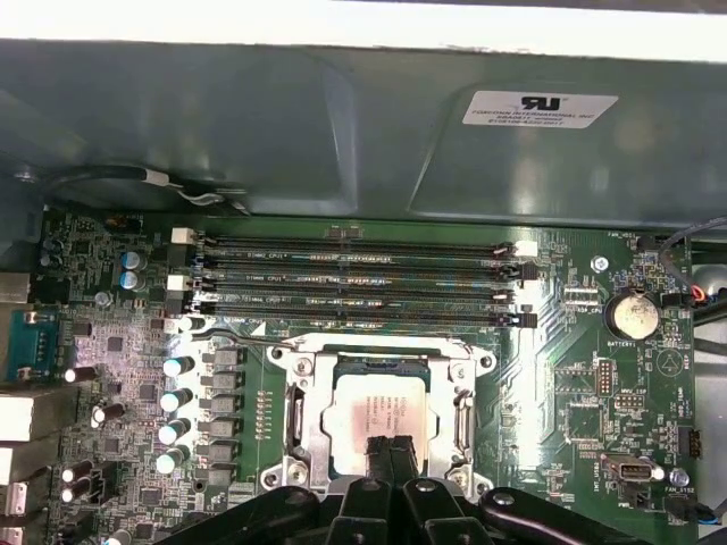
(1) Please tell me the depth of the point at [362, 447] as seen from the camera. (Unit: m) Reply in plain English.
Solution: From the viewpoint of this photo, the point at [362, 447] is 0.192 metres away.
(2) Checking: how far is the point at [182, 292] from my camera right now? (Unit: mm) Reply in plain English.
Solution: The point at [182, 292] appears at a camera distance of 191 millimetres.
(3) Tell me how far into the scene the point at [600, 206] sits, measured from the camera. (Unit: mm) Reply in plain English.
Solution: From where the picture was taken, the point at [600, 206] is about 180 millimetres away.
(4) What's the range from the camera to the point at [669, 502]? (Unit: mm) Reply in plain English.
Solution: The point at [669, 502] sits 199 millimetres from the camera.
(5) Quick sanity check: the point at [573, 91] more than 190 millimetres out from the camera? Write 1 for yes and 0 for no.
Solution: 0
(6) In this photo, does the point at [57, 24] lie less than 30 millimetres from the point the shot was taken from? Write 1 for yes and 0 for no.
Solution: 0
